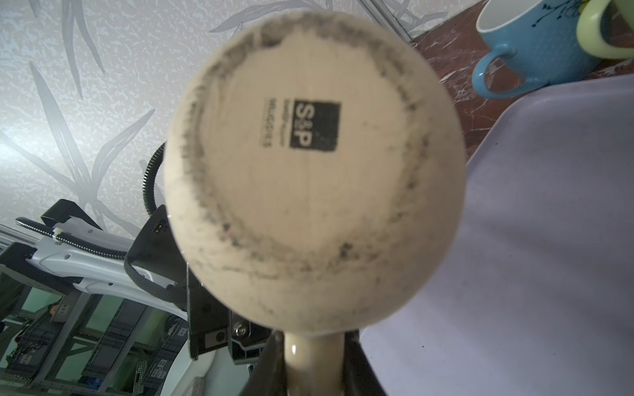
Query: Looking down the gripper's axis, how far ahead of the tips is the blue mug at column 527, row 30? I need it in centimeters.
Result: Around 18.3 centimeters
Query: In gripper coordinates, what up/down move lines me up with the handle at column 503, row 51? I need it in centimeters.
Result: 11.1 centimeters up
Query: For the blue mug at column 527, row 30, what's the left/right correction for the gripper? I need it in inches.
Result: 8.0 inches right
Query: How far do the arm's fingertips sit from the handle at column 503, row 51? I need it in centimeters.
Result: Around 30.2 centimeters
